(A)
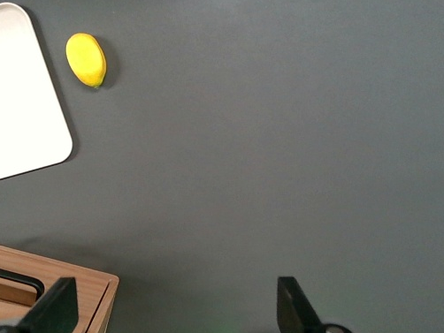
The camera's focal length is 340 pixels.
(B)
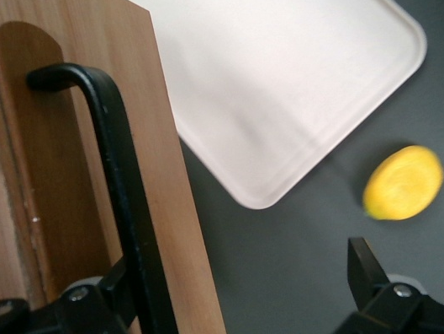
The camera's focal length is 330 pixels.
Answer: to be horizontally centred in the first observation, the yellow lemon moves right.
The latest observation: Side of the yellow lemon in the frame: right.
